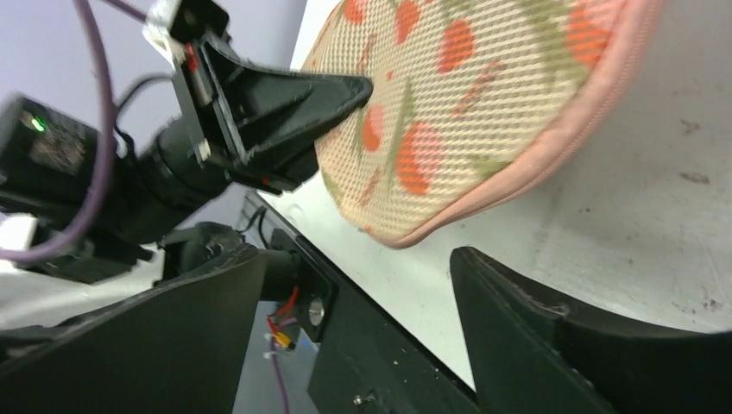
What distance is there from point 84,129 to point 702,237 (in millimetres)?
322

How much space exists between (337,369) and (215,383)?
285 mm

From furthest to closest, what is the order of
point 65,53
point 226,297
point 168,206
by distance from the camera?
1. point 65,53
2. point 168,206
3. point 226,297

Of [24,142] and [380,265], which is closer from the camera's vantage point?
[24,142]

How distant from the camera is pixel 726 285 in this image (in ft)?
0.496

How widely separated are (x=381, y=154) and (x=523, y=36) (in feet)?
0.229

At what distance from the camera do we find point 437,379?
10.44 inches

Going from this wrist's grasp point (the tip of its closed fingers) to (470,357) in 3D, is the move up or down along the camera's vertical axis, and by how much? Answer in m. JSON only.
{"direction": "down", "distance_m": 0.033}

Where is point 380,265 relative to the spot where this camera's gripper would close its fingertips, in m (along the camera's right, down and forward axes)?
(0.019, 0.035, 0.194)

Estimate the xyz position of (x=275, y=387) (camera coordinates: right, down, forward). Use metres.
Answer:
(-0.112, 0.233, 0.478)

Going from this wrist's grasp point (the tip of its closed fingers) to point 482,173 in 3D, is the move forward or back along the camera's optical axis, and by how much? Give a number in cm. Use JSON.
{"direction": "back", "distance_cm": 3.1}

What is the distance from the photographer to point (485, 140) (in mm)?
118

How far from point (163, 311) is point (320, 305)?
33.4cm

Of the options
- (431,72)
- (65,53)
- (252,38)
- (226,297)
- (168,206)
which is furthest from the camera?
(252,38)

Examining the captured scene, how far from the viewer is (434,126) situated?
0.449 feet

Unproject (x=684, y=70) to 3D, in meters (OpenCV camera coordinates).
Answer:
(0.152, -0.064, 0.175)

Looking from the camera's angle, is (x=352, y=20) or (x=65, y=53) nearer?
(x=352, y=20)

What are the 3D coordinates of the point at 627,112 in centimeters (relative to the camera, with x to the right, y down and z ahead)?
(13.7, -4.9, 19.2)

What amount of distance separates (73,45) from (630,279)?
69.9cm

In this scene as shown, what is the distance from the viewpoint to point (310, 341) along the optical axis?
0.421 metres

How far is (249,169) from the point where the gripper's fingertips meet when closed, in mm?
99

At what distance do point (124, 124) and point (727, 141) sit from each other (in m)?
0.689

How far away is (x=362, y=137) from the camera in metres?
0.183

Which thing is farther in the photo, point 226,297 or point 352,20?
point 352,20

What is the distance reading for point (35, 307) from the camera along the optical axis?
0.373 metres

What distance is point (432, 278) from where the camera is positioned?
28.6cm

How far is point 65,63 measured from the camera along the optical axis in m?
0.530
